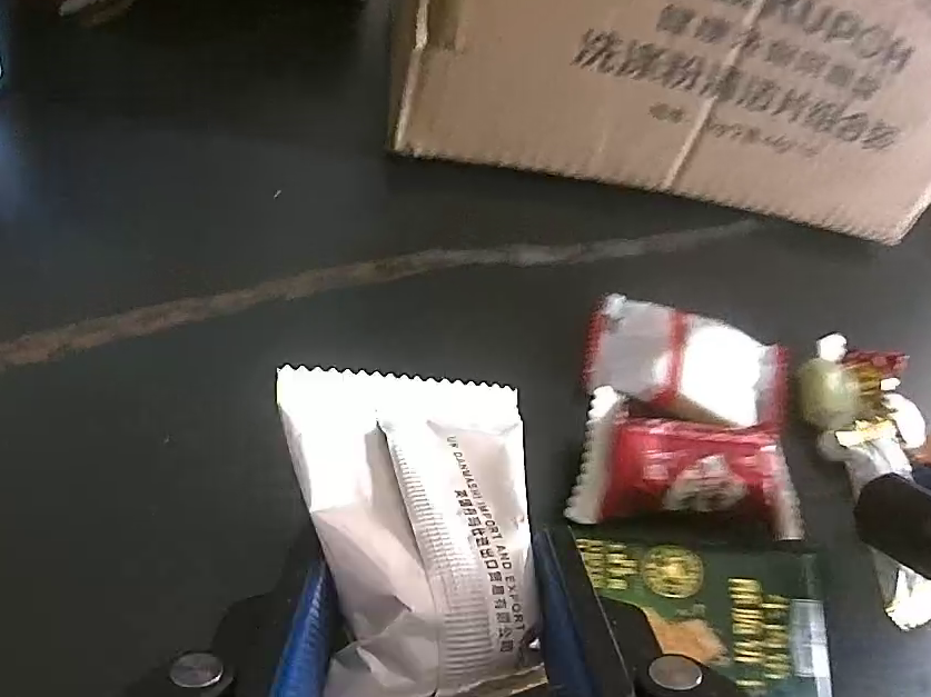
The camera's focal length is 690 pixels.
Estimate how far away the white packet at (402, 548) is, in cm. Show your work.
Actual span ≈ 3.5 cm
Endpoints: (323, 557), (531, 535)
Span in pixels = √((531 - 323)² + (557 - 535)²) = 209 px
Distance = focal length × actual span / span in pixels = 690 × 3.5 / 209 = 11.6 cm
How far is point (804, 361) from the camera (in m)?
0.214
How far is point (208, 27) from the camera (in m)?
0.267
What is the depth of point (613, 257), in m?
0.223
